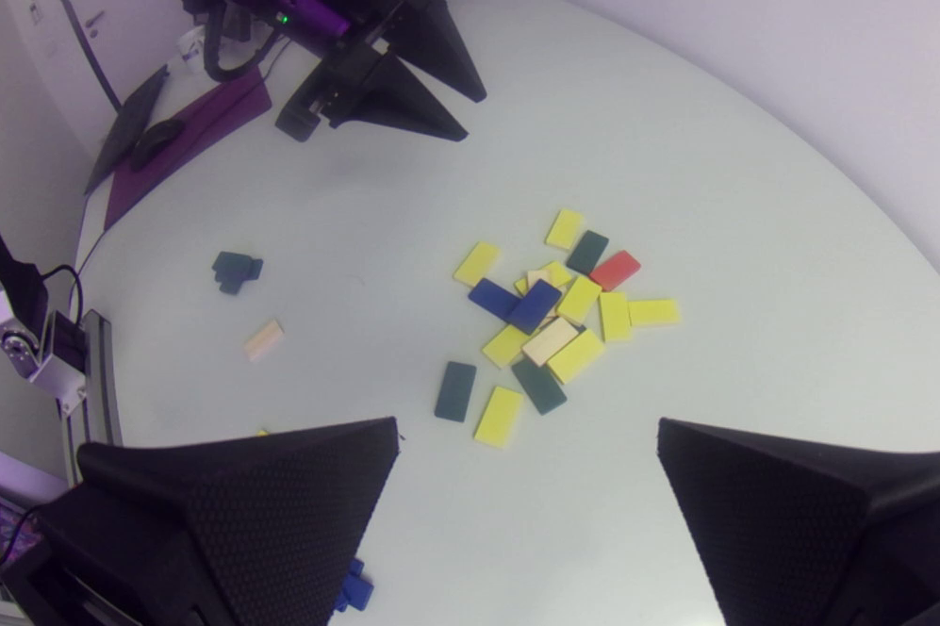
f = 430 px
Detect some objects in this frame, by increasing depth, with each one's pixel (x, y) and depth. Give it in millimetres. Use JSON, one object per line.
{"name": "yellow block", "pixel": [500, 414], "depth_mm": 292}
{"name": "dark green block", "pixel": [453, 400], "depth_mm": 297}
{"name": "dark green block", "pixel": [540, 385], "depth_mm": 302}
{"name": "yellow block", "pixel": [586, 347], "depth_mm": 313}
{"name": "yellow block", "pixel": [554, 337], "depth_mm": 314}
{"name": "yellow block", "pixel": [504, 348], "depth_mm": 316}
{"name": "beige wooden block", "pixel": [264, 339], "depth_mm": 319}
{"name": "blue block", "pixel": [531, 310], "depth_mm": 320}
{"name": "yellow block", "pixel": [574, 305], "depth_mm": 326}
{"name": "yellow block", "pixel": [651, 312], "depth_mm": 330}
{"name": "yellow block", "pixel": [614, 306], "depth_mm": 332}
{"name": "blue block", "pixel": [488, 295], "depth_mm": 337}
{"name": "red block", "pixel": [612, 272], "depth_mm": 348}
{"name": "yellow block", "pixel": [478, 262], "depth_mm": 353}
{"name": "dark green block", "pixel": [585, 256], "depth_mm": 355}
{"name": "yellow block", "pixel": [563, 232], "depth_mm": 368}
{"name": "purple mat", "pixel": [213, 116], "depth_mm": 506}

